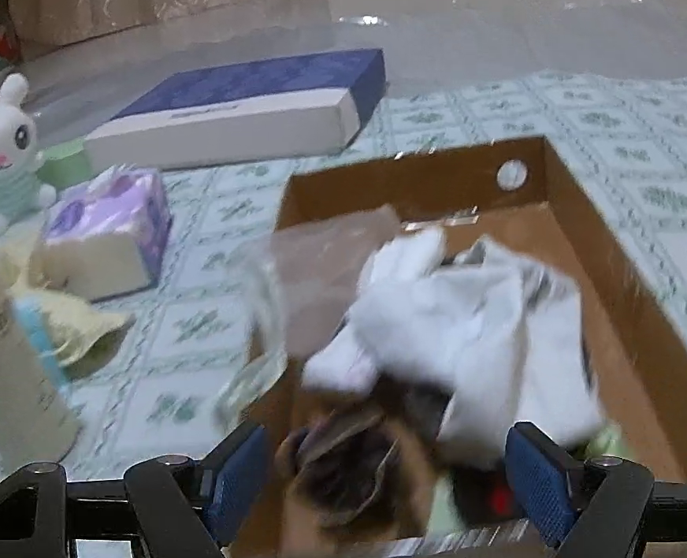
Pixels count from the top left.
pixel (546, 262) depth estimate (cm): 41.8
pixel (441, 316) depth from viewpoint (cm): 30.1
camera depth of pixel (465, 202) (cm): 48.3
